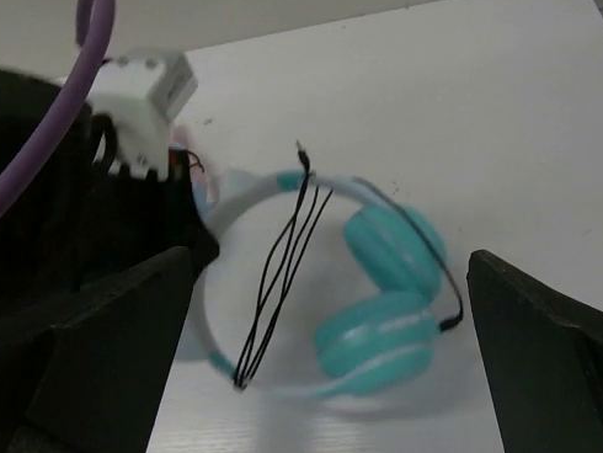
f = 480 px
Between the spot at (273, 37) and the spot at (267, 444), the nearer to the camera turns out to be the spot at (267, 444).
The real-world distance between the spot at (267, 444) and the spot at (273, 37) is approximately 524 mm.
The spot at (475, 17) sits deeper in the scene than the spot at (115, 72), by 337 mm.
